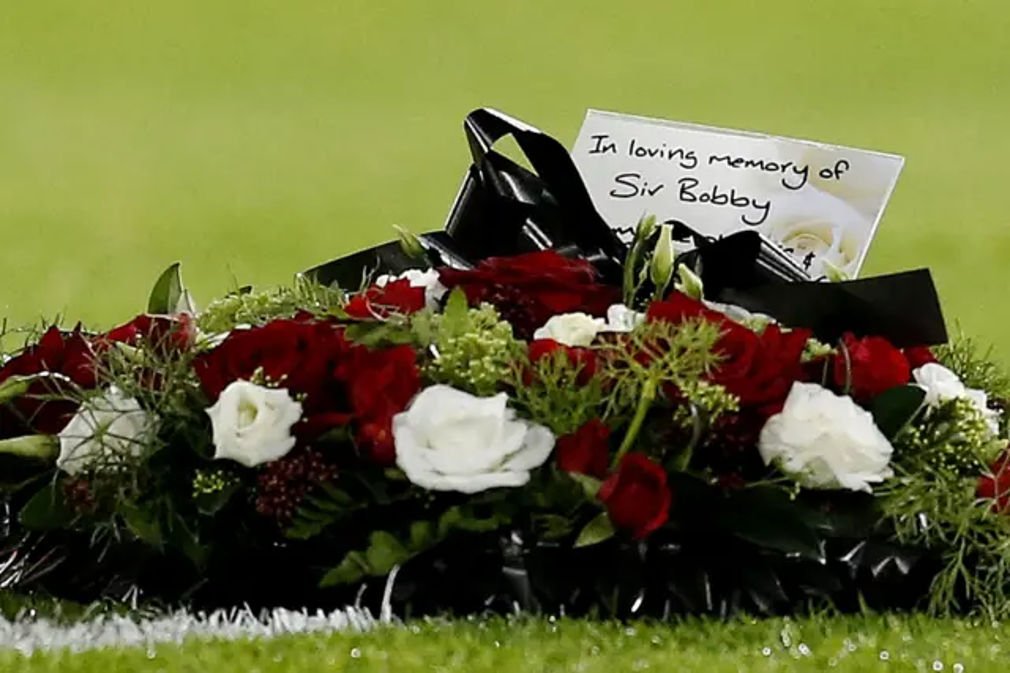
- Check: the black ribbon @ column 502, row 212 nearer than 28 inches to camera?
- no
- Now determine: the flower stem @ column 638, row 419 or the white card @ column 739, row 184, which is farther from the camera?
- the white card
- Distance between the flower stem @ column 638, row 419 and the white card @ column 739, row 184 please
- about 11.4 inches
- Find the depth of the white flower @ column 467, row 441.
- about 33.5 inches
